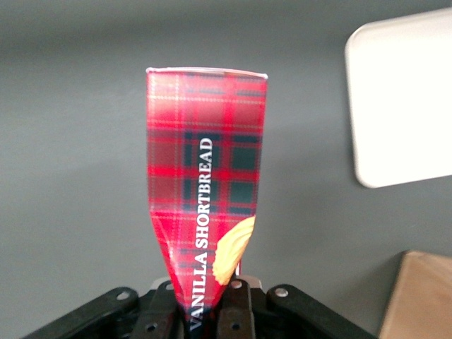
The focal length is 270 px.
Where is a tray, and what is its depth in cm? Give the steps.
Position in the image: (402, 99)
Edge pixels: (398, 18), (398, 183)
Apparent size = 183 - 18 = 165 px
Physical size ≈ 27.0 cm
Distance from the camera = focal length · physical size / apparent size = 270 · 27.0 / 165 = 44.2 cm
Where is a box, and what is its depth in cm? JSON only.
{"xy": [205, 183], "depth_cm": 9.2}
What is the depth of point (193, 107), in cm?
8.7
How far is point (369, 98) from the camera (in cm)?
45.2
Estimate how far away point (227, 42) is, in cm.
43.4
